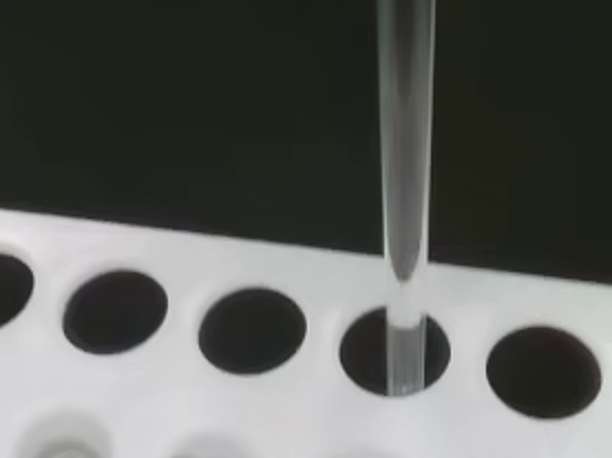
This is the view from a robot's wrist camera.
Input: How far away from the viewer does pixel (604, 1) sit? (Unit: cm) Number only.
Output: 43.8
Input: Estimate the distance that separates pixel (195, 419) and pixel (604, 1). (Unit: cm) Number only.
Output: 24.3
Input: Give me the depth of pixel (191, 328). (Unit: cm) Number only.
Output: 26.8
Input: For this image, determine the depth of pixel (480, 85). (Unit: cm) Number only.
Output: 41.9
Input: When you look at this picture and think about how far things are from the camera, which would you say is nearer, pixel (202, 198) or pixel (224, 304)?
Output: pixel (224, 304)
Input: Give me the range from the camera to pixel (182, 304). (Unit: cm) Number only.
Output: 27.2
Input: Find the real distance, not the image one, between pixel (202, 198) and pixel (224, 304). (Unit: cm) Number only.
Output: 13.0
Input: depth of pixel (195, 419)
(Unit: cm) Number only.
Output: 25.6
